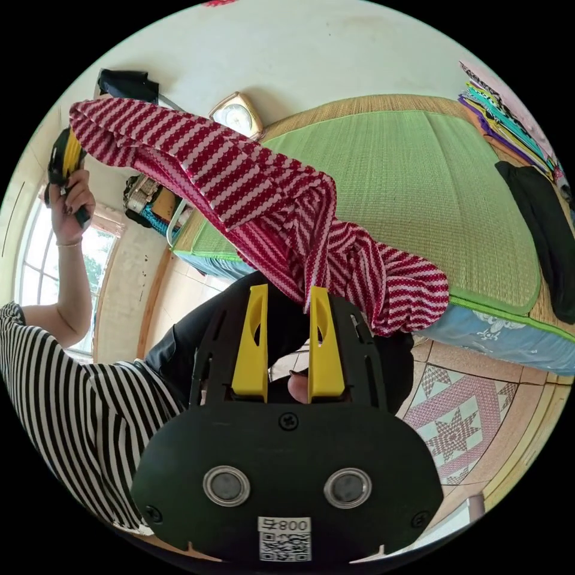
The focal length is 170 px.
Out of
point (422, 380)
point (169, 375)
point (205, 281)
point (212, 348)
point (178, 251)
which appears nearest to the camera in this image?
point (212, 348)

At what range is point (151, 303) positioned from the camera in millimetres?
2013

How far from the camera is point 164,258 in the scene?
2.02m

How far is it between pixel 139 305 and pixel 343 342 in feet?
9.21

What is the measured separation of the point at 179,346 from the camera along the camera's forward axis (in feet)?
0.77

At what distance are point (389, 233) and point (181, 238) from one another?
0.88m

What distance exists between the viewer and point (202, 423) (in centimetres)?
4.2

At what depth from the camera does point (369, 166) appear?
0.959 ft

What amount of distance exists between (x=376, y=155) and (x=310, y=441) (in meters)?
0.49

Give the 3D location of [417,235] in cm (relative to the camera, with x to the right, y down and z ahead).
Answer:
(20.9, -9.3, 21.4)

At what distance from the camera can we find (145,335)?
79.48 inches

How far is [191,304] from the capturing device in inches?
57.25

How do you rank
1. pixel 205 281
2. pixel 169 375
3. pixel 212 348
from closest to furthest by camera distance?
pixel 212 348 < pixel 169 375 < pixel 205 281

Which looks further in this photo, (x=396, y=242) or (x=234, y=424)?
(x=396, y=242)

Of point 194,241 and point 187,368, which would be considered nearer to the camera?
point 187,368

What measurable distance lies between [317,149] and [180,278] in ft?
6.18

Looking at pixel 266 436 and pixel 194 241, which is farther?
pixel 194 241

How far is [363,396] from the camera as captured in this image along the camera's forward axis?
57mm

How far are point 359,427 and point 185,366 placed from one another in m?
0.27

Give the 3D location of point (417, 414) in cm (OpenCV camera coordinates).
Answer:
(51.7, 47.6, 43.7)

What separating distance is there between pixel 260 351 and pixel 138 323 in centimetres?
286.9

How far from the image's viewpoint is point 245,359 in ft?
0.23

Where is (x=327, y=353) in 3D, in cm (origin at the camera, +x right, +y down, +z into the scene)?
(1.9, 2.7, 7.4)
